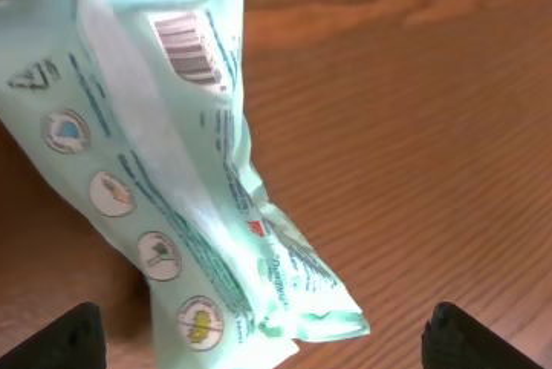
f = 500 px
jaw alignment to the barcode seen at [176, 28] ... left 2 cm; up 4 cm
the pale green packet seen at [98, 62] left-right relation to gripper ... left
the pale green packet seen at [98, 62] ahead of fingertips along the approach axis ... 5 cm
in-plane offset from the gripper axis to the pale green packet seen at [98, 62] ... left 4 cm; up 4 cm
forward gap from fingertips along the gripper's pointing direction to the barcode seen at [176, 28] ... 7 cm
